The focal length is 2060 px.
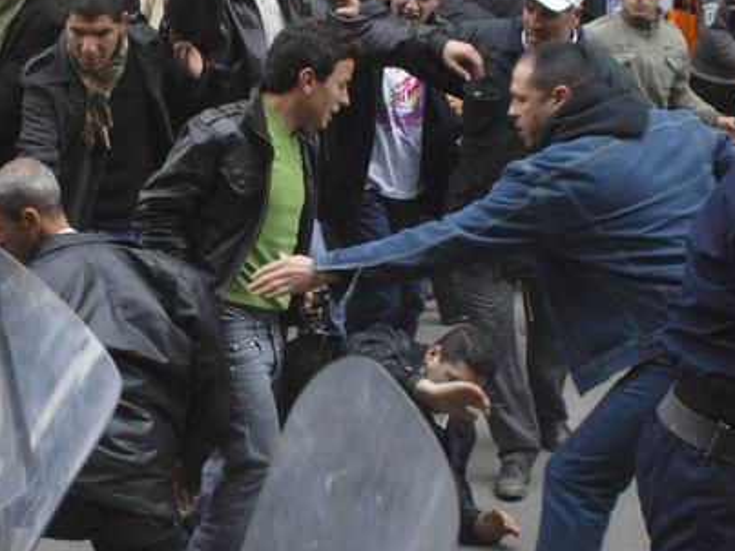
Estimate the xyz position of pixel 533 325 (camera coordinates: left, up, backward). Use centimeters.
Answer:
(-61, -19, -760)

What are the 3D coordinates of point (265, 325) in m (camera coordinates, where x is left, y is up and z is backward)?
(0.28, -0.14, -5.74)

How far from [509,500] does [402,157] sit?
4.71ft

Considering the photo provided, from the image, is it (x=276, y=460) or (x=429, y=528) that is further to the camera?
(x=276, y=460)

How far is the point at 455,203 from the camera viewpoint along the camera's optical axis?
761 cm

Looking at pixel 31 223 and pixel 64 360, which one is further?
pixel 31 223

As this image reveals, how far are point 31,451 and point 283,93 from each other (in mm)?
4053

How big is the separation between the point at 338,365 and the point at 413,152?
6218mm

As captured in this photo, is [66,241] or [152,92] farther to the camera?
[152,92]

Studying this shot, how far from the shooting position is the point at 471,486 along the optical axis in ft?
23.2

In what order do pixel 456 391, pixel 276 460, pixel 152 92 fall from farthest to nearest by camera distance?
pixel 152 92
pixel 456 391
pixel 276 460

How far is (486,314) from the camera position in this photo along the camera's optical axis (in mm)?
7223

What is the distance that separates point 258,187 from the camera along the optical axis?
5.69 m

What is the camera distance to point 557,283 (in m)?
5.16

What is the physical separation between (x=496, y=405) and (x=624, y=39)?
1.86 meters

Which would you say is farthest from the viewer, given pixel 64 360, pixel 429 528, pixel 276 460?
pixel 64 360

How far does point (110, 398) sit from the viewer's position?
195cm

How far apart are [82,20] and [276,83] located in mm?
1039

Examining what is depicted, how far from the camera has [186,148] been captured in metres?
5.65

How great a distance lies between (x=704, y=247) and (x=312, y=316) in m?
2.20

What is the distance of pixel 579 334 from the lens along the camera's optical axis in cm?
509

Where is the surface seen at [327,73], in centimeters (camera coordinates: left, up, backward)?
(11, 55, -572)

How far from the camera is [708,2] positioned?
982 centimetres
